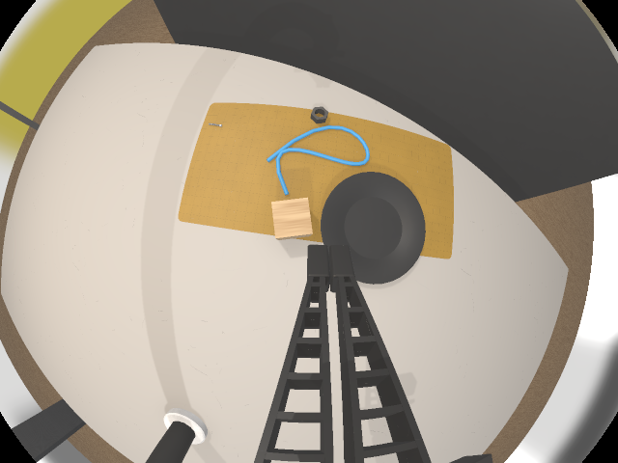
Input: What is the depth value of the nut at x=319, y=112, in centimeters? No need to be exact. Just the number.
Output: 34
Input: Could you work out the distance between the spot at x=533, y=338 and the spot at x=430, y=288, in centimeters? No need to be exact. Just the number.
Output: 46
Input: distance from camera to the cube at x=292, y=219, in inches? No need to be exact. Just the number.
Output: 11
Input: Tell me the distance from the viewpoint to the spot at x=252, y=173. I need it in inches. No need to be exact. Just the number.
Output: 13
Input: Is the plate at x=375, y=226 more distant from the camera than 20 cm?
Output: Yes
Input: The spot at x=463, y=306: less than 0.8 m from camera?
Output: Yes
